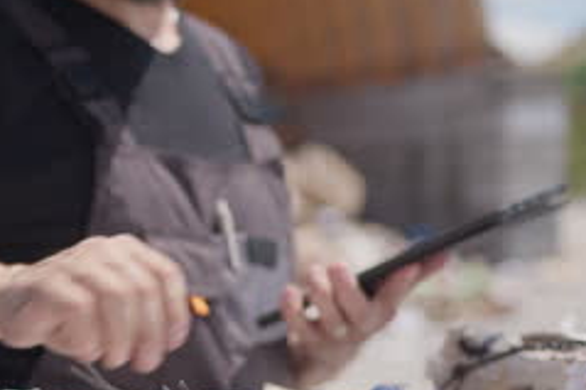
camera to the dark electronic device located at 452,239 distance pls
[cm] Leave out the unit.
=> 94.2
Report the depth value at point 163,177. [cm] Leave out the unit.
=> 106.6
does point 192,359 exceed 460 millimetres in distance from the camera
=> yes
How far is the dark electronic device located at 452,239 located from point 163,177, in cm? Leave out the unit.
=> 22.7
